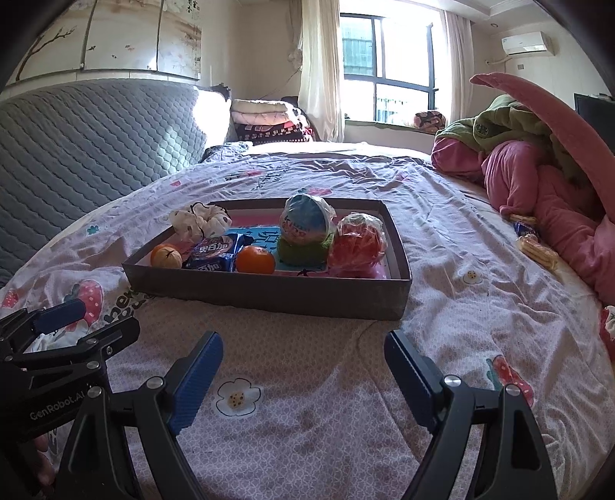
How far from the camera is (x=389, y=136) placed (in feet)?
7.802

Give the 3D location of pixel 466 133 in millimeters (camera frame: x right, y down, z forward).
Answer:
(654, -550, 671)

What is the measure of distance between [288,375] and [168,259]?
159 mm

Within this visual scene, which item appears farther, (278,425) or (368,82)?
(368,82)

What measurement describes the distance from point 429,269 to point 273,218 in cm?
25.2

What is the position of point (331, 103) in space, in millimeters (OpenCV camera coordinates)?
(283, -1812, 2114)

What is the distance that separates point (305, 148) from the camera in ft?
3.793

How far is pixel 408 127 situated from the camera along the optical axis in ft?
7.520

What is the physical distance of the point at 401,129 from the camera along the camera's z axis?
231.3 centimetres

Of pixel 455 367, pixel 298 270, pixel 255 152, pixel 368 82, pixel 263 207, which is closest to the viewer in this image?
pixel 455 367

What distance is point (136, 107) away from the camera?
65.4 centimetres

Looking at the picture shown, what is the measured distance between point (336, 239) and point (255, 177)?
0.470 m

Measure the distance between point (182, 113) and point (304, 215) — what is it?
1333 mm

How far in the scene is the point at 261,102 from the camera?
61.66 inches

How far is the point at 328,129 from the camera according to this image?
2.261 meters

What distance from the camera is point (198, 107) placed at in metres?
1.126

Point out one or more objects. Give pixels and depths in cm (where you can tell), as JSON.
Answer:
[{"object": "wrapped egg", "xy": [306, 223], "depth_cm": 21.3}, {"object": "printed bedsheet", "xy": [442, 250], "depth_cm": 25.8}, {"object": "shallow box", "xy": [269, 296], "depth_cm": 19.0}, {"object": "snack packet", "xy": [215, 254], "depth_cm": 22.7}, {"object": "pink bedding", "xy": [538, 192]}]

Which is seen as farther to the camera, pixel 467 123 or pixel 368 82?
pixel 368 82
